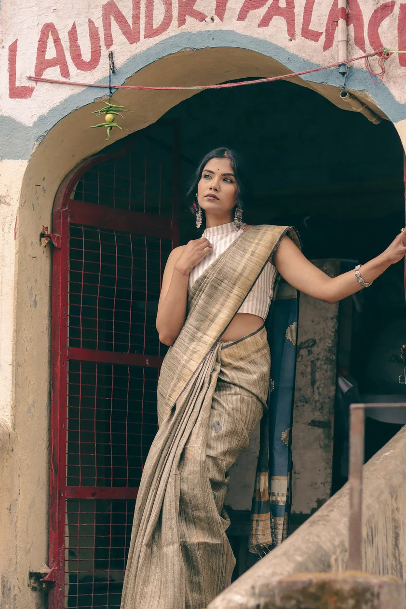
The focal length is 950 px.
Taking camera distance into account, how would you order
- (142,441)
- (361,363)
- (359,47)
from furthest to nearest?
(361,363), (142,441), (359,47)

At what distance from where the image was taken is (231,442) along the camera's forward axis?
14.1 feet

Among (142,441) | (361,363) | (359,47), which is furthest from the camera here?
(361,363)

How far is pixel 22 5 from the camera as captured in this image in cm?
485

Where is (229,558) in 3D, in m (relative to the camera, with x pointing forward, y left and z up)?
(4.21, -0.12, -1.13)

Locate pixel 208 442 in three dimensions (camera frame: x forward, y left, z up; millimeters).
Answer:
(4250, -25, -620)

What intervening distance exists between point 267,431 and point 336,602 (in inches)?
82.0

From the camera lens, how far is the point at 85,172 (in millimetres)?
5037

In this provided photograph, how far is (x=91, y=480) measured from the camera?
5.22m

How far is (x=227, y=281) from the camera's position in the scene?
4468 millimetres

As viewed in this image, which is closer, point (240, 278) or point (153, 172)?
point (240, 278)

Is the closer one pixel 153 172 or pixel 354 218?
pixel 153 172

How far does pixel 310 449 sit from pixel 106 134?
84.2 inches

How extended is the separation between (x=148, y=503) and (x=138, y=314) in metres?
1.37

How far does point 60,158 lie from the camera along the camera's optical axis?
4881 mm

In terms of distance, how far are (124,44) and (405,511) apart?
2588mm

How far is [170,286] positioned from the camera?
4512mm

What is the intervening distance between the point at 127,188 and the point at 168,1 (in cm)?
108

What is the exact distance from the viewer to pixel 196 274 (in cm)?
459

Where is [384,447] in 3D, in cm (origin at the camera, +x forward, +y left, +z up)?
(364, -70, -55)

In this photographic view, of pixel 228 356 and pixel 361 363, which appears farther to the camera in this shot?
pixel 361 363

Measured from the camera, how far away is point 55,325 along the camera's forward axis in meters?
4.86

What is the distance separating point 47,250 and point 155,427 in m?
1.19
